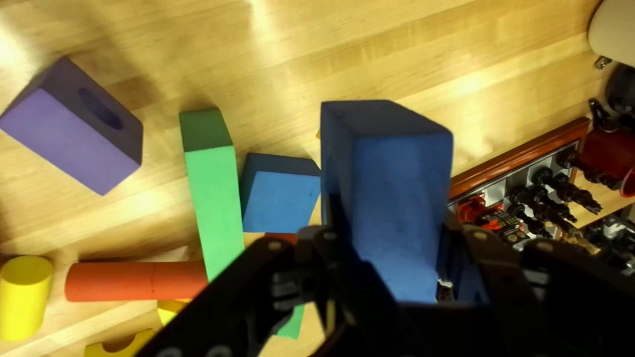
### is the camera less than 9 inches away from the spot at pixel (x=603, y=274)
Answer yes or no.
Yes

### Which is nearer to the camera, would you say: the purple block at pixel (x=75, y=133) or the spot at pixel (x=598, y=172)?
Closer: the purple block at pixel (x=75, y=133)

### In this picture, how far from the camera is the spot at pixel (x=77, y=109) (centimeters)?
Close to 23.2 centimeters.

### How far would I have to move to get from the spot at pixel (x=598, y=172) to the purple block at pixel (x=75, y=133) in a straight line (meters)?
Roughly 0.622 meters.

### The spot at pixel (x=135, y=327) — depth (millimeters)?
I'd estimate 442 millimeters.

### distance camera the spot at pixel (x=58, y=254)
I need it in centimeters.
Depth: 35.3 centimeters.

